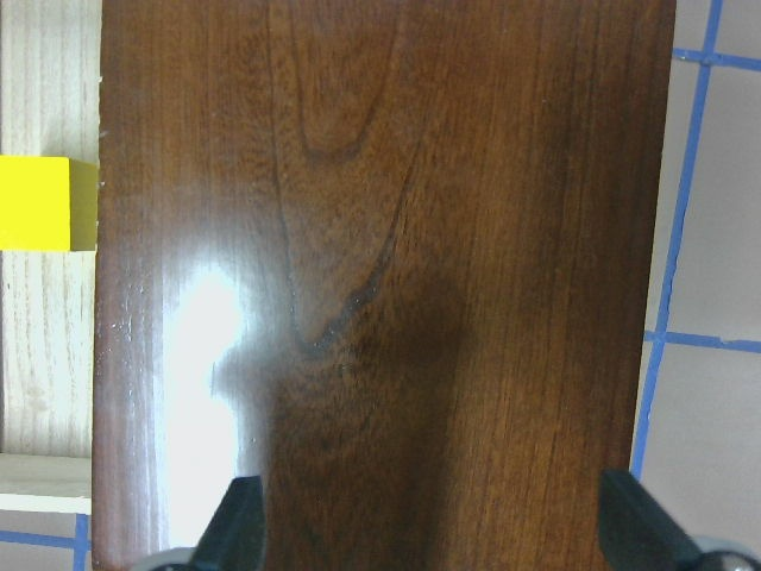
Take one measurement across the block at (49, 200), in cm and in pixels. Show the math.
Real size ≈ 4.8 cm
Edges: (49, 157), (49, 250)
Size in the image = 250 - 157 = 93 px
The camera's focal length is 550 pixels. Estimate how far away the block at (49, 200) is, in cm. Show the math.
Distance = focal length · real size / size in the image = 550 · 4.8 / 93 = 28.4 cm
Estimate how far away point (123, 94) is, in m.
0.246
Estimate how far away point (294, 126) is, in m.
0.249
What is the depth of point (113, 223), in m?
0.251
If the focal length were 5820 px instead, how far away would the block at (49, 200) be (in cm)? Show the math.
Distance = focal length · real size / size in the image = 5820 · 4.8 / 93 = 300.4 cm
